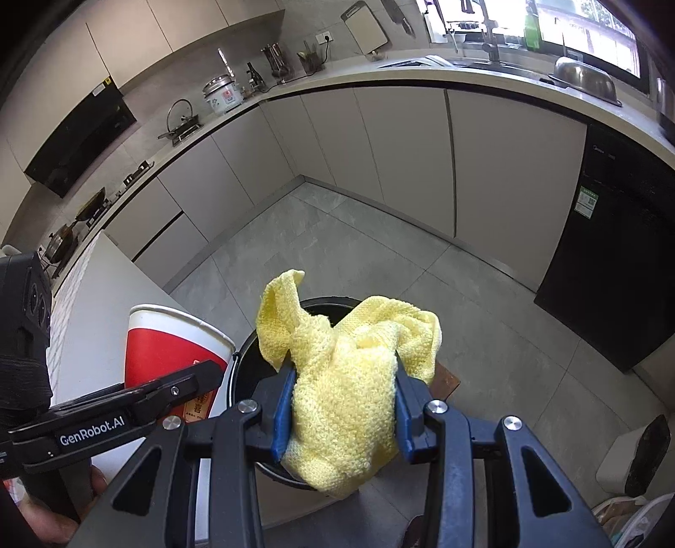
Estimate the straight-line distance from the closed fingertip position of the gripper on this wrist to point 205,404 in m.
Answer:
0.092

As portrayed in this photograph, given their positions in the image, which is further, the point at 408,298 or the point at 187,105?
the point at 187,105

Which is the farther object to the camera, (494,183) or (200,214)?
(200,214)

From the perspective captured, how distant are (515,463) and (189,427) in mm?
97

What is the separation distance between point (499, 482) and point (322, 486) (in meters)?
0.057

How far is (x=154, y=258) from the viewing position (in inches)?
58.42

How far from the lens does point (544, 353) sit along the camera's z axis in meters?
0.749

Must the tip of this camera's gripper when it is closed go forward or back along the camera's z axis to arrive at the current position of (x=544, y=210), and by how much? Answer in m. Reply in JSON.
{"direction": "forward", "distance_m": 0.454}

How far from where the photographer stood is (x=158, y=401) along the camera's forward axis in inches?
3.76

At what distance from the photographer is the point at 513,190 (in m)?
0.646

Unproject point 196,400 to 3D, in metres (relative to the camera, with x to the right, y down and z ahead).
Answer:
(-0.088, 0.068, 0.130)

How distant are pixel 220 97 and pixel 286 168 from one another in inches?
30.52

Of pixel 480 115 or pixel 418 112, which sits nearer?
pixel 480 115

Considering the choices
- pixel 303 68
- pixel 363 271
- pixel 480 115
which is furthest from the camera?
pixel 303 68

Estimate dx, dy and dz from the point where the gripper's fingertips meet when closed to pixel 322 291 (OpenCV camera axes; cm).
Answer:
(-8.5, -2.8, 113.9)

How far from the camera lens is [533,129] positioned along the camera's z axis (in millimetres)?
431

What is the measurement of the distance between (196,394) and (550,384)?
1067 millimetres

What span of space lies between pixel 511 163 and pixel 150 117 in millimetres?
2331

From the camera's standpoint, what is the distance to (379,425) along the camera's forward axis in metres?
0.080

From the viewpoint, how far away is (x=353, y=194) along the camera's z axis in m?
1.533

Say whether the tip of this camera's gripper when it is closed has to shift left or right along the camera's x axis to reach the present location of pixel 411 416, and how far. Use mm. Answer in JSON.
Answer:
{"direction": "right", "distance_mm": 21}

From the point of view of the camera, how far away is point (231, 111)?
1.310 metres

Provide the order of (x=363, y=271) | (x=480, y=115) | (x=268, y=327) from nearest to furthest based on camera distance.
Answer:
(x=268, y=327), (x=480, y=115), (x=363, y=271)

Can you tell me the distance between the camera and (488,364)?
81.7 cm

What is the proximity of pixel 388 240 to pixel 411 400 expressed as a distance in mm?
1305

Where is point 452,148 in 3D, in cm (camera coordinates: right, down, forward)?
(38.5, -48.3, 72.7)

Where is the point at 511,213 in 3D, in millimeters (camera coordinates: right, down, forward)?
(590, -260, 717)
